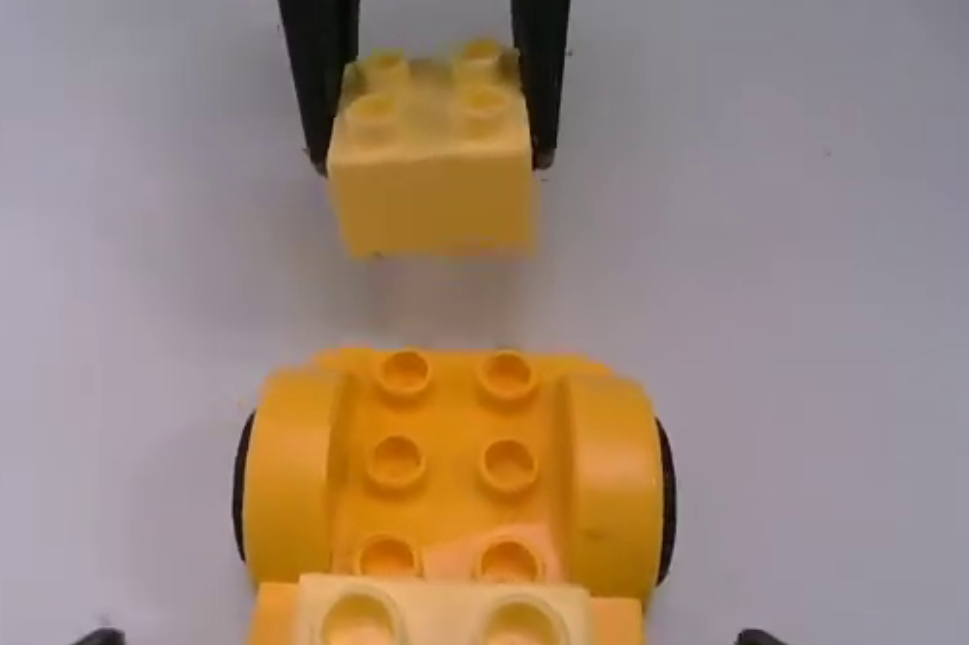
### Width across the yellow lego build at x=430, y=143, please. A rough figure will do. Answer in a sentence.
A gripper closing on the yellow lego build at x=430, y=143 needs an opening of about 32mm.

